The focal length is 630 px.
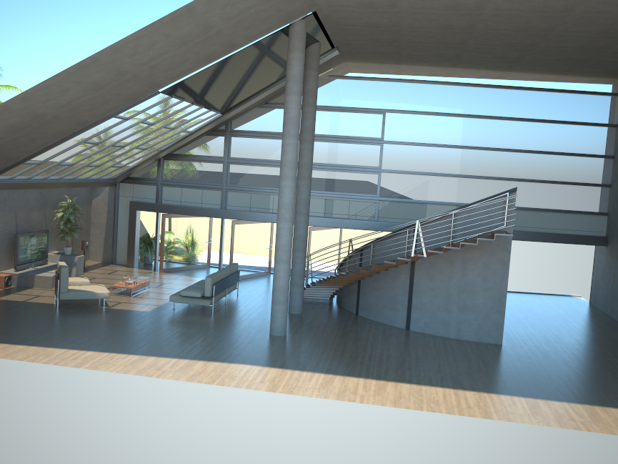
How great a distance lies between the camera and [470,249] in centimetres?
1472

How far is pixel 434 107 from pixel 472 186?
2724mm

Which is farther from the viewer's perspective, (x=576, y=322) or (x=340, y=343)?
(x=576, y=322)

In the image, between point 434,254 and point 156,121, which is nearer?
point 434,254

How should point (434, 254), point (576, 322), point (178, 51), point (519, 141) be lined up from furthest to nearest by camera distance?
1. point (519, 141)
2. point (576, 322)
3. point (434, 254)
4. point (178, 51)

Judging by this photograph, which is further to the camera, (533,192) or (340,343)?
(533,192)

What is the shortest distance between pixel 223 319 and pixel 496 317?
6409 mm

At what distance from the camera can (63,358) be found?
1151 cm

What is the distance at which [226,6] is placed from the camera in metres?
11.1

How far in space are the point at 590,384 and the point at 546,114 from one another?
10195 millimetres

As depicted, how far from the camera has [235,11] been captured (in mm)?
11451

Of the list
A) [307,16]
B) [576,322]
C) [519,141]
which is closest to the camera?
[307,16]

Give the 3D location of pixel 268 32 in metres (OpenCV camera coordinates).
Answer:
(-0.87, -4.27, 13.48)

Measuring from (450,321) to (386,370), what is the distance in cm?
340

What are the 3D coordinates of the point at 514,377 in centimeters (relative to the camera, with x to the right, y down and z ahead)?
(397, 280, 1236)

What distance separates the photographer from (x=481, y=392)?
11.3 metres

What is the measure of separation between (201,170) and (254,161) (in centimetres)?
189

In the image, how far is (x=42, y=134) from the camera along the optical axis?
13.5 metres

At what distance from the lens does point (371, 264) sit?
1474 centimetres

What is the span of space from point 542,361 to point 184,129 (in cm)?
1159

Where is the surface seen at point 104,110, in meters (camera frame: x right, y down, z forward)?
(-4.48, -2.66, 13.75)

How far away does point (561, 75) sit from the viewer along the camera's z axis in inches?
766

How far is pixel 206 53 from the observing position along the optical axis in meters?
13.0
